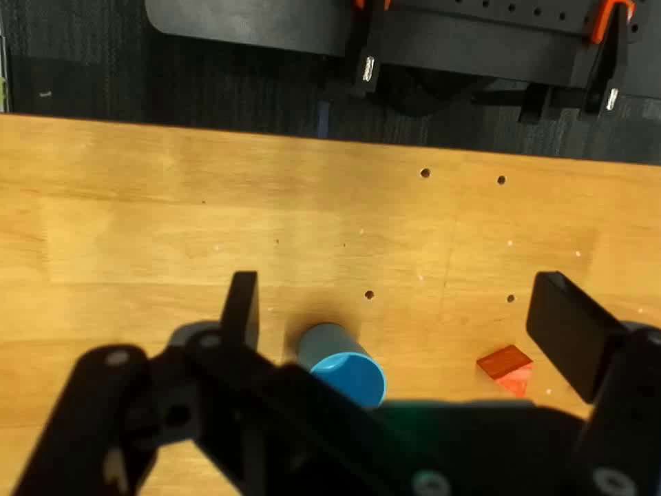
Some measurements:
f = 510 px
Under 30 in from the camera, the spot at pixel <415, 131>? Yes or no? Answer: No
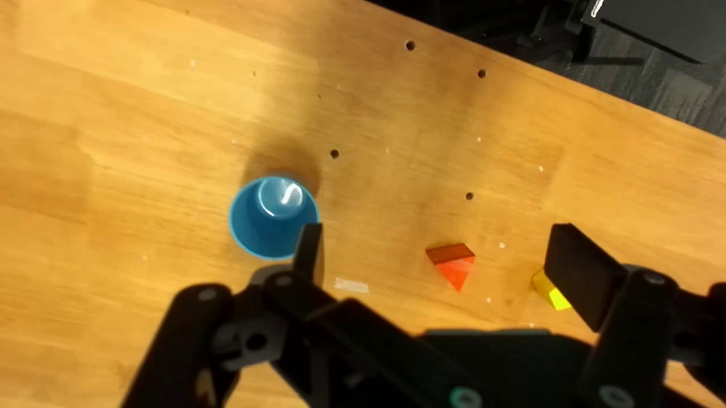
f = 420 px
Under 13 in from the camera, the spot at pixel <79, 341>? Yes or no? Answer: No
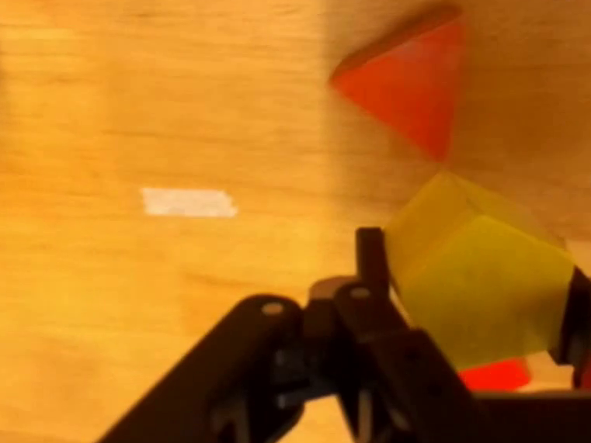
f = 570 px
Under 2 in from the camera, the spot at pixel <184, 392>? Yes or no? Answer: No
